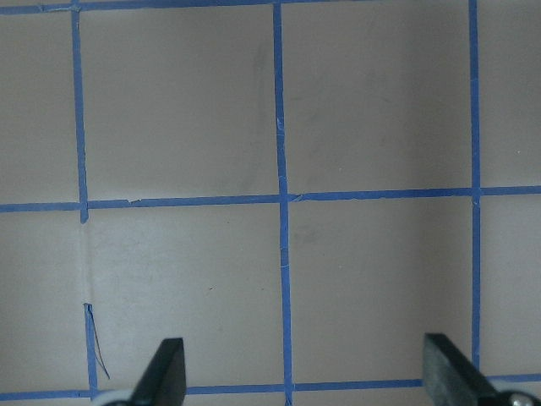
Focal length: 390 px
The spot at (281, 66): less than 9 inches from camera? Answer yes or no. no
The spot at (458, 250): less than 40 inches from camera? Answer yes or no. yes
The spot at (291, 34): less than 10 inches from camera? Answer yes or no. no
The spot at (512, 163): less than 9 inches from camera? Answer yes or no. no
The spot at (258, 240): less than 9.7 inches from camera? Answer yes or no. no
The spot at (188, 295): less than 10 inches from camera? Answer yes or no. no
